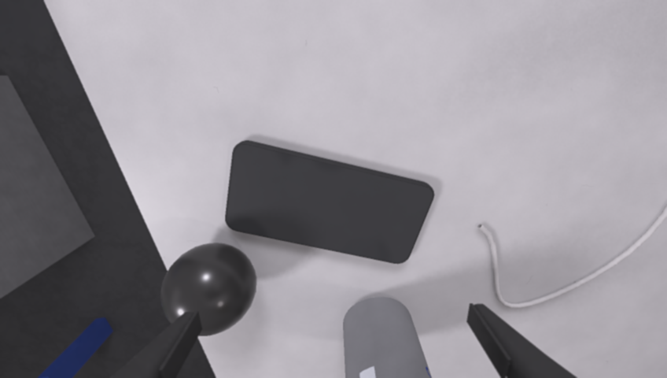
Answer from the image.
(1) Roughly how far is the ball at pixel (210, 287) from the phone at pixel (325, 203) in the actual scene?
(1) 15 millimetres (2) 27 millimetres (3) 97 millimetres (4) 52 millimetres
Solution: 3
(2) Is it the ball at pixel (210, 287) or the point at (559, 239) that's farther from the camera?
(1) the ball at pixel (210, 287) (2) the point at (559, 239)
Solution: 2
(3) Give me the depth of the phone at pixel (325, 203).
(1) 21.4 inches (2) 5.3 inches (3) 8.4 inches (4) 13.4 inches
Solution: 3
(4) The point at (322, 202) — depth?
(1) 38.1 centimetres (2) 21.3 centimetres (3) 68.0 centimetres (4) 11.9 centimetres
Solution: 2
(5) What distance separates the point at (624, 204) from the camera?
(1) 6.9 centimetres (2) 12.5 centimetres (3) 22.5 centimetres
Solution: 3
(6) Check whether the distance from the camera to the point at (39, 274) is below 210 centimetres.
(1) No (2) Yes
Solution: 2
